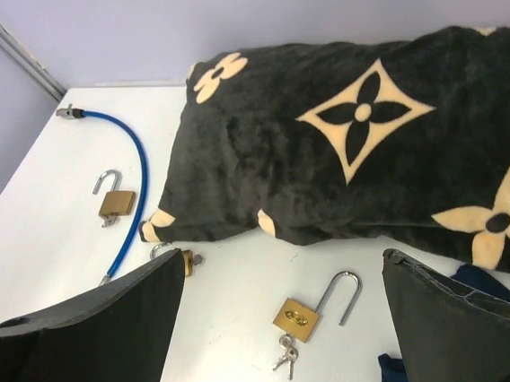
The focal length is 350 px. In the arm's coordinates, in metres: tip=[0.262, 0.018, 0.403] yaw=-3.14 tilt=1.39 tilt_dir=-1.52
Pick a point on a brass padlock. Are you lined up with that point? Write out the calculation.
Brass padlock: at (294, 318)
Going straight down, the gripper lands at: (349, 360)
Error right in the picture ≈ -0.076 m
Error up in the picture ≈ 0.059 m
Picture right, in the arm's axes = (cos(yaw), sin(yaw)) = (cos(-3.14), sin(-3.14)) = (-1.000, -0.002)
Picture up, in the arm's axes = (-sin(yaw), cos(yaw)) = (0.002, -1.000)
Move = error right × picture right + error up × picture up = -0.076 × (-1.000, -0.002) + 0.059 × (0.002, -1.000) = (0.076, -0.059) m
New position = tip + move = (0.262, 0.018) + (0.076, -0.059) = (0.338, -0.041) m
Distance to move = √(0.076² + (-0.059)²) = 0.096 m
Lined up (within 0.02 m)? 0.096 ≥ 0.02, so no
